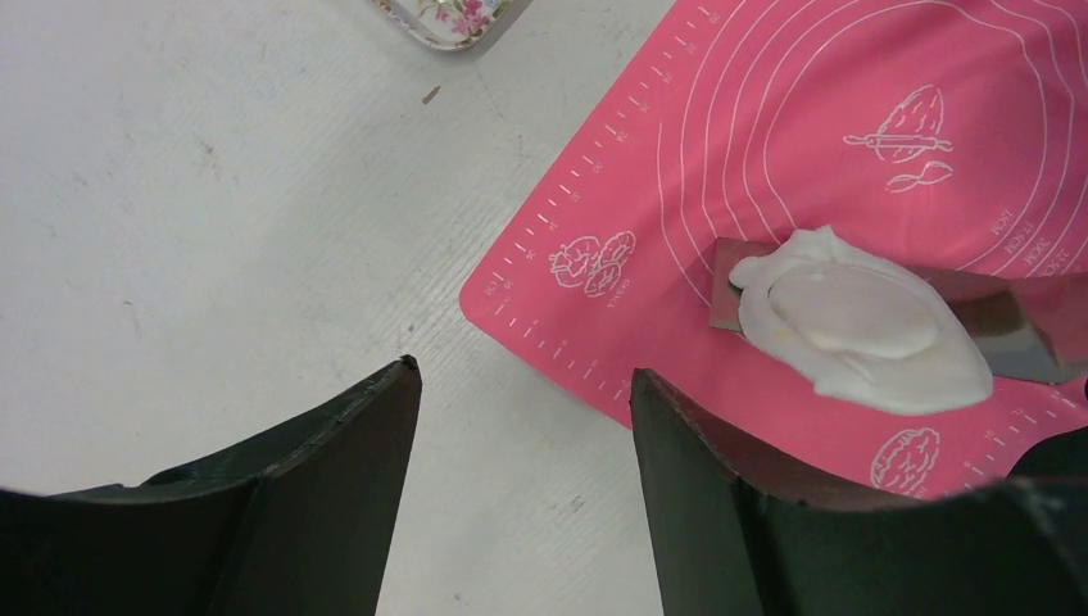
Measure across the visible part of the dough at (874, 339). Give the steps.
Real size ≈ 9.6 cm
Edge pixels: (764, 257), (963, 406)
Apparent size = √((963 - 764)² + (406 - 257)²) = 249 px
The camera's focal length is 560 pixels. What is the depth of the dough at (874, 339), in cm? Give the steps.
Depth = focal length × real size / apparent size = 560 × 9.6 / 249 = 21.6 cm
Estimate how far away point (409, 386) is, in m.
0.14
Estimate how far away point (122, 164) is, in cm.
29.8
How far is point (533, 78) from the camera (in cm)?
28.8
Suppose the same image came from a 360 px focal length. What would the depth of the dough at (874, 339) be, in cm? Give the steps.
Depth = focal length × real size / apparent size = 360 × 9.6 / 249 = 13.9 cm
